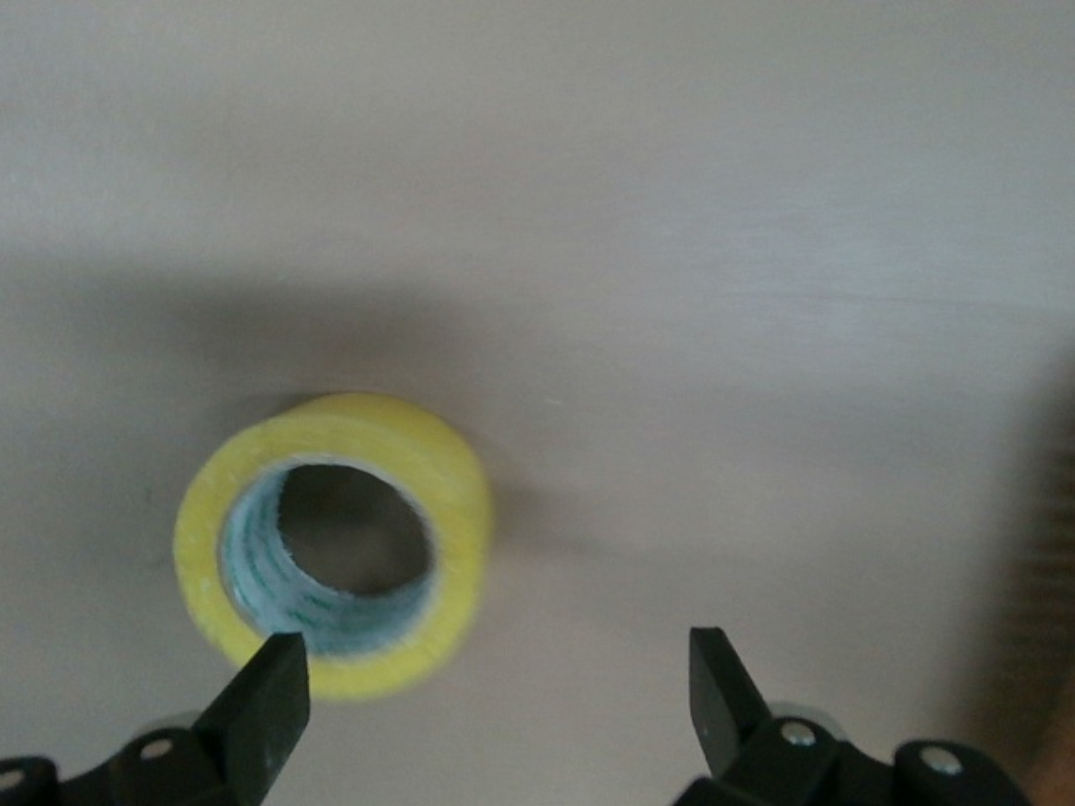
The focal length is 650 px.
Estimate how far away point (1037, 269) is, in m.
0.26
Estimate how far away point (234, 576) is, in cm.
23.4
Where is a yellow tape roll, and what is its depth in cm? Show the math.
Location: (375, 645)
Opposite edges: (193, 481), (478, 596)
Size in the image = √((478 - 193)² + (596 - 481)²) = 307 px
Physical size ≈ 10.5 cm
Depth = focal length · physical size / size in the image = 650 · 10.5 / 307 = 22.2 cm
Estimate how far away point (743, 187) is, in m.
0.25
